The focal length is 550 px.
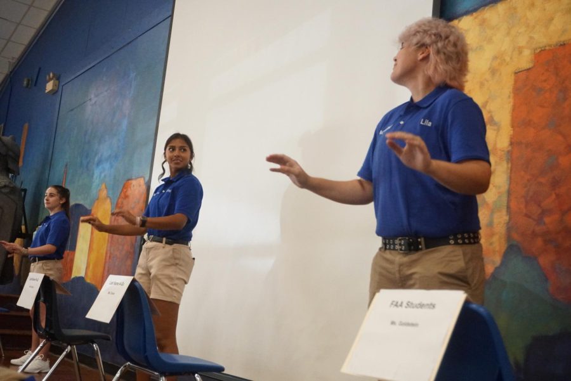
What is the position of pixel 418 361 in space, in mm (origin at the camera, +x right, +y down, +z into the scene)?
(204, 262, 839)

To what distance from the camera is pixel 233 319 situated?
324 centimetres

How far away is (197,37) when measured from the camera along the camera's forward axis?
421 cm

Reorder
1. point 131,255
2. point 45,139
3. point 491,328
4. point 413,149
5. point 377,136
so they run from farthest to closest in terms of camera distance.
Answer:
point 45,139
point 131,255
point 377,136
point 413,149
point 491,328

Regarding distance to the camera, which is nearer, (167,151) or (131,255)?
(167,151)

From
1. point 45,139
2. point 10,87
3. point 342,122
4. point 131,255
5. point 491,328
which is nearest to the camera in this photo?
point 491,328

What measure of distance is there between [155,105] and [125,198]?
33.3 inches

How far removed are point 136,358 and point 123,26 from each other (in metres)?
4.36

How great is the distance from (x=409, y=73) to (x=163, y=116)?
3.03 m

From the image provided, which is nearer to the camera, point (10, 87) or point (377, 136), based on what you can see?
point (377, 136)

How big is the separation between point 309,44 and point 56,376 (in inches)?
119

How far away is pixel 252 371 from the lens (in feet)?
9.93

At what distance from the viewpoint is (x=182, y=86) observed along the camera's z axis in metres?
4.25

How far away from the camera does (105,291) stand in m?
2.11

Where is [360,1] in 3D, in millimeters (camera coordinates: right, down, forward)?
(389, -987, 2861)

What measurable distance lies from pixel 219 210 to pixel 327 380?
1405 millimetres

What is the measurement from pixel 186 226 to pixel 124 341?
2.59 feet

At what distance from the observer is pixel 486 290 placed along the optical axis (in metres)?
2.01

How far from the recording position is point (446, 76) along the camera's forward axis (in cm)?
163

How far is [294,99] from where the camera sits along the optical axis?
3141 mm

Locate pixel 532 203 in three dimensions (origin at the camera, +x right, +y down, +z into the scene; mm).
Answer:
(866, 44, 1920)

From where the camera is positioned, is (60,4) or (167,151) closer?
(167,151)

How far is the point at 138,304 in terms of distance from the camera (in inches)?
80.0
